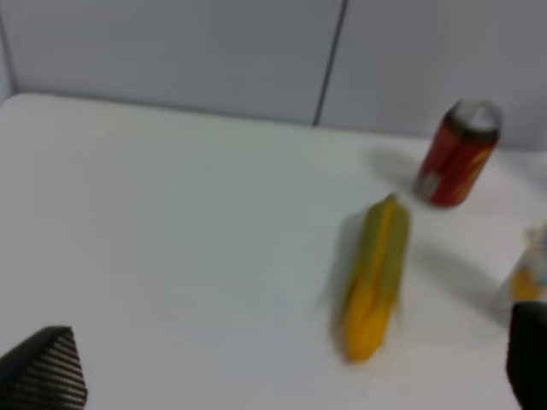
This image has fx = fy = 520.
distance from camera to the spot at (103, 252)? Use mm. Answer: 450
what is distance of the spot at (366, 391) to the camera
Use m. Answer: 0.390
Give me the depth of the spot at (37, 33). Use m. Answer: 0.587
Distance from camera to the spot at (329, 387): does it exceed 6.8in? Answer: yes
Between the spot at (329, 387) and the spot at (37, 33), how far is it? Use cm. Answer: 48.9
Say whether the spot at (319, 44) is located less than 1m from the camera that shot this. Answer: yes
